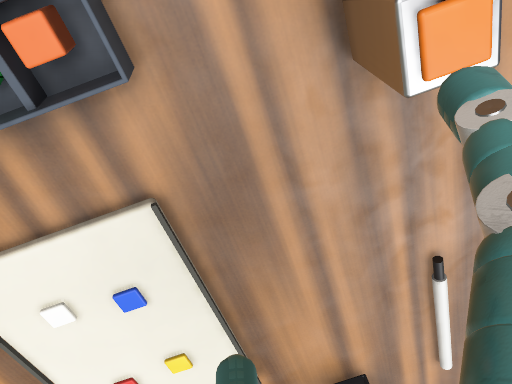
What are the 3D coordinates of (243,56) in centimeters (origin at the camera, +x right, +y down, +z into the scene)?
(-0.8, -8.7, 25.4)

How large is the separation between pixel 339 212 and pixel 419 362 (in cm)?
26.8

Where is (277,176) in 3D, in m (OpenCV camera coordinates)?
(0.017, -0.012, 0.306)

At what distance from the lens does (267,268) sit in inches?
14.07

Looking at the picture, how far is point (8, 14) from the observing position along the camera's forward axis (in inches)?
8.66

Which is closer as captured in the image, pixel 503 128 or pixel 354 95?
pixel 503 128

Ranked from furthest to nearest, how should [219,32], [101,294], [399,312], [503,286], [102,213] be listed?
[399,312] → [101,294] → [102,213] → [219,32] → [503,286]

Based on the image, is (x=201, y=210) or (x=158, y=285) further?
(x=158, y=285)

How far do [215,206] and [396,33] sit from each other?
0.18 m

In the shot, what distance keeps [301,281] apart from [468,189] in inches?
6.63

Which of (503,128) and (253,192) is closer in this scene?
(503,128)

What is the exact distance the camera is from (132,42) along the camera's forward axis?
240 mm

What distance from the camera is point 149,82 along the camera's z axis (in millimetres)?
255

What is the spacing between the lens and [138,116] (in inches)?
10.45

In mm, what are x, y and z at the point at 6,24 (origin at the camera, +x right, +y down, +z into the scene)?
(-128, -86, 202)

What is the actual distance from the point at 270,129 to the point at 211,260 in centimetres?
13.0

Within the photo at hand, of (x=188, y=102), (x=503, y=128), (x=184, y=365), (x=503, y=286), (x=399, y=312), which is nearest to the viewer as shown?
(x=503, y=286)

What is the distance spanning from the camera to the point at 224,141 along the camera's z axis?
0.28 metres

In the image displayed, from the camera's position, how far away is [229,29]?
0.801ft

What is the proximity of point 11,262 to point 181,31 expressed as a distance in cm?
21.5

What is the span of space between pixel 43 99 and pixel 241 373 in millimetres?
196

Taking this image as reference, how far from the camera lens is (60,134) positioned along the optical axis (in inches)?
10.41

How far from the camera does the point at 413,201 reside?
0.34 m
